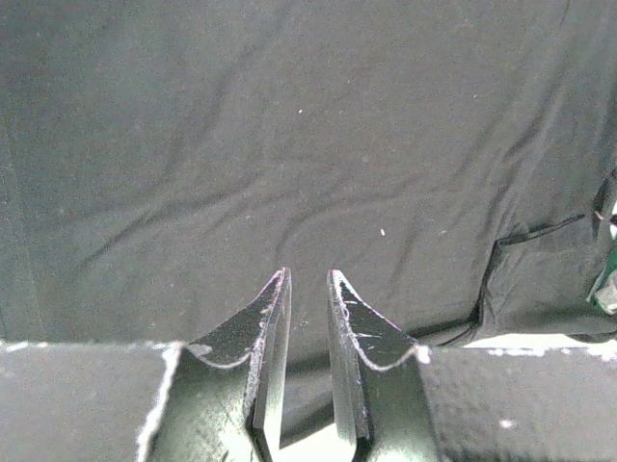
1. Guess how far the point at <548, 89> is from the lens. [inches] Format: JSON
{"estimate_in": 15.2}
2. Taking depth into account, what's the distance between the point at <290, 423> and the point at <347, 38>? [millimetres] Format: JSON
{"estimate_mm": 347}
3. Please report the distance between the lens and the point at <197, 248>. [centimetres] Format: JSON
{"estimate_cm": 28.5}
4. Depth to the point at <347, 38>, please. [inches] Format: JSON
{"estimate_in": 11.3}
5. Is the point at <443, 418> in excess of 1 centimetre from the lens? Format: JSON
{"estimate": true}
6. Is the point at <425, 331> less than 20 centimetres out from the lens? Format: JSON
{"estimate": false}
